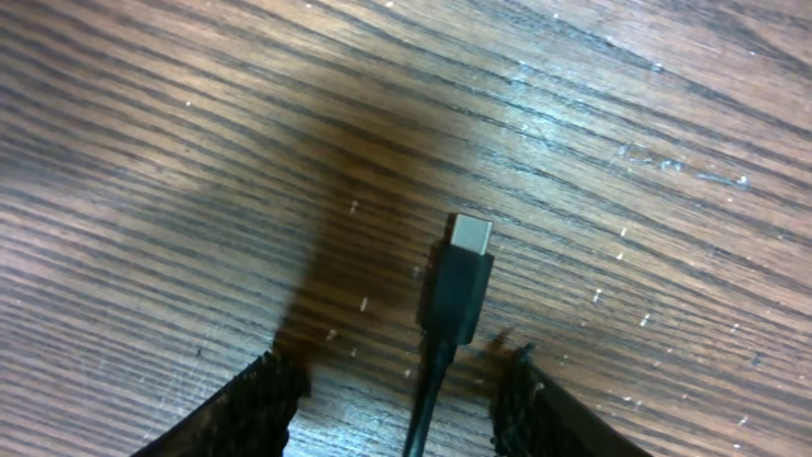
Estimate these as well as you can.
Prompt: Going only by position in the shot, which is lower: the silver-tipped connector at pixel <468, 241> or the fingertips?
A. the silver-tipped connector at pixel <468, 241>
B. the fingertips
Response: B

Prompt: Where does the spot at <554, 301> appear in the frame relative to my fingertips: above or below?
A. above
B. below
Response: A

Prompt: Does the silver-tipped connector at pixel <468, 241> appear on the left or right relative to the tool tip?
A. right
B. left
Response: A

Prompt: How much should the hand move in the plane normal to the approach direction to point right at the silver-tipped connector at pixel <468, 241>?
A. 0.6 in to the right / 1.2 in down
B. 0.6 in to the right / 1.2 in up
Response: B

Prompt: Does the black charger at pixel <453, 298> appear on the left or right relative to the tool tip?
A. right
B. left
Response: A

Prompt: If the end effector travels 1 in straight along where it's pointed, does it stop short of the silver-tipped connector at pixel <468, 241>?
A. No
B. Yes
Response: A

